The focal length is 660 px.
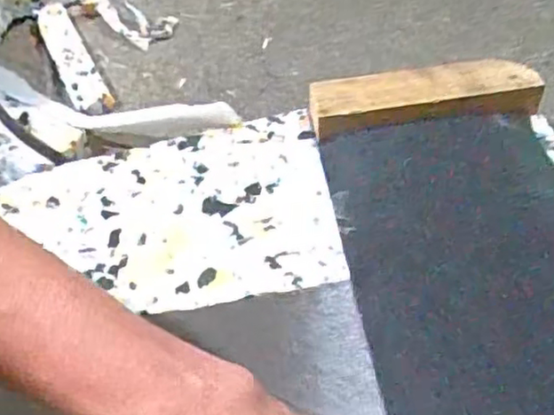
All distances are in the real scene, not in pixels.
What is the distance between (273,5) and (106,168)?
309mm

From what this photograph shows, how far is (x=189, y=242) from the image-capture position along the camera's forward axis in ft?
1.455

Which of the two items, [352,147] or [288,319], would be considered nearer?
[288,319]

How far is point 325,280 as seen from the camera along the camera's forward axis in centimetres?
42.0

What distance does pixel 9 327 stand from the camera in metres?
0.255

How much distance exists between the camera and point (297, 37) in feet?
2.189

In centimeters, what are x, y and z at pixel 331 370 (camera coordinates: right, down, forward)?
(3.2, 9.5, 38.3)

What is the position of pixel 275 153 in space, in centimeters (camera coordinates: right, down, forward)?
(-0.1, -4.0, 49.4)

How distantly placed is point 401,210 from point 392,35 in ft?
0.920

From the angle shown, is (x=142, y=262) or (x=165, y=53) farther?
(x=165, y=53)

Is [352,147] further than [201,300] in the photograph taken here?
Yes

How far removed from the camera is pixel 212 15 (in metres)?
0.696

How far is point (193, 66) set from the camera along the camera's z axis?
0.647m

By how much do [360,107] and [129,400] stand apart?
298mm

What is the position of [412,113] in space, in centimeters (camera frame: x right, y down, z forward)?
(10.1, -7.0, 48.8)

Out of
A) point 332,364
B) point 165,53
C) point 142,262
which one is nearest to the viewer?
point 332,364

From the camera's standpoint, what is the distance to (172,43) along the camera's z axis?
0.671m

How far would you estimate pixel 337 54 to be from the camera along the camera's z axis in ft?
2.132

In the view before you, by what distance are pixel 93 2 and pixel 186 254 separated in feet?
1.265

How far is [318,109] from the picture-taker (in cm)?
48.9

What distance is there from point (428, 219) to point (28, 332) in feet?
0.896

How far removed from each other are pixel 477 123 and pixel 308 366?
0.748 ft

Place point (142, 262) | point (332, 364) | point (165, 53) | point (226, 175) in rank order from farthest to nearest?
point (165, 53) > point (226, 175) > point (142, 262) > point (332, 364)
